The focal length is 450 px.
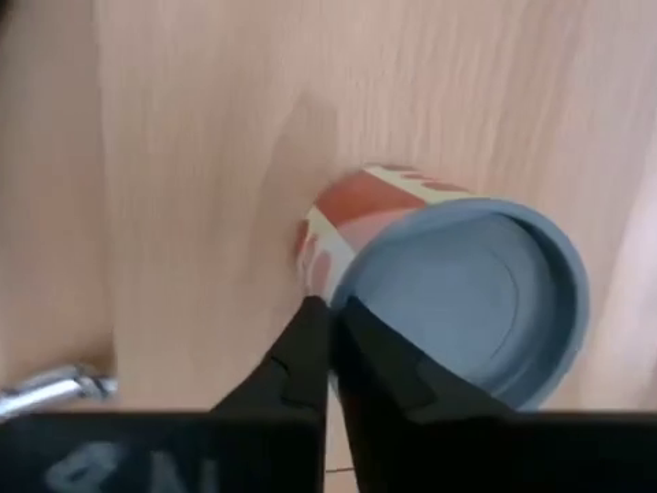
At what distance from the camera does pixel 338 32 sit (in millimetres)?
132

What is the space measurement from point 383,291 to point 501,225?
0.032 meters

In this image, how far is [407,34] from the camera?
138mm

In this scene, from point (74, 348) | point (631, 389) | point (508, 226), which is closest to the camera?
point (508, 226)

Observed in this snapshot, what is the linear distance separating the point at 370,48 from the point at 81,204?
0.122 metres

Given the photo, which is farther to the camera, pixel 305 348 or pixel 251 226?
pixel 251 226

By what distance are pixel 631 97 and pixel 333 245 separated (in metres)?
0.132

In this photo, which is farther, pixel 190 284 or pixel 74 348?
pixel 74 348

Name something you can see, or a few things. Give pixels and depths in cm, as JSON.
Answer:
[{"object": "red-labelled can", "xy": [456, 297], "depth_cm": 11.4}]

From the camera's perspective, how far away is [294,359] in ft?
0.233

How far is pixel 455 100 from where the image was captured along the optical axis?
14.8cm

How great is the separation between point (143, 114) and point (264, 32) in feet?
0.139

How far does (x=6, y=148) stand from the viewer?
0.153 m

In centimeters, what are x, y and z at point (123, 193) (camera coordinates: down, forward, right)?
(-1.6, 12.9, -6.2)

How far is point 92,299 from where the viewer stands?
17.9cm

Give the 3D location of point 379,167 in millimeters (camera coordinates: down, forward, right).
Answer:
(-25, 143, 16)

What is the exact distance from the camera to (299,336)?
80 mm

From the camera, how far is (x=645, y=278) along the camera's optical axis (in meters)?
0.255
